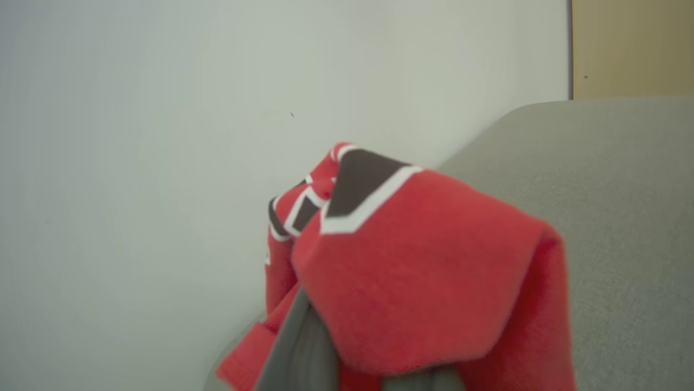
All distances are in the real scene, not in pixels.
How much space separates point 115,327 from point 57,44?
36.5cm

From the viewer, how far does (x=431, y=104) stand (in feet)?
1.917

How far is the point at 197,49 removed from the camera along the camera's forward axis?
316mm

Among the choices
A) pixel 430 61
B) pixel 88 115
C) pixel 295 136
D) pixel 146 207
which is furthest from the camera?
pixel 430 61

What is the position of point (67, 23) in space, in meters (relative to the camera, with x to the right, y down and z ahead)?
(-0.278, -0.168, 0.245)

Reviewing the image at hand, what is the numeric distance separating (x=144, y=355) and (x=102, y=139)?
34.2cm

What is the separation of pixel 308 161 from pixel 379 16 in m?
0.267

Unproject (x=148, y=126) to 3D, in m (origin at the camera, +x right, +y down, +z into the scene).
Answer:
(-0.240, -0.081, 0.315)

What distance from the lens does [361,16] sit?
42.3 cm

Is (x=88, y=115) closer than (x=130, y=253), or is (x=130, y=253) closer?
(x=88, y=115)

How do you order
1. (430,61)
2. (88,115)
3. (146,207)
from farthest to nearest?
(430,61) > (146,207) > (88,115)

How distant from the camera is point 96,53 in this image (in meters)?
0.266

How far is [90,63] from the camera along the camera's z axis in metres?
0.266

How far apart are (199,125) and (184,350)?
1.202ft

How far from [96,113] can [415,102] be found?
0.509 metres

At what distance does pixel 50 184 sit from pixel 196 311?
267 millimetres

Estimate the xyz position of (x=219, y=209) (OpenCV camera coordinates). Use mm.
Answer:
(-193, 24, 401)

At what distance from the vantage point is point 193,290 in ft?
1.379

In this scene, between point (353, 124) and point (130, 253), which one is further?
point (353, 124)

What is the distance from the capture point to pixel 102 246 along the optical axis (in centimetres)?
33.0

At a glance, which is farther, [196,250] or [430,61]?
[430,61]

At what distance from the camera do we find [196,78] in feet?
1.072

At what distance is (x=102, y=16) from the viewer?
258 mm
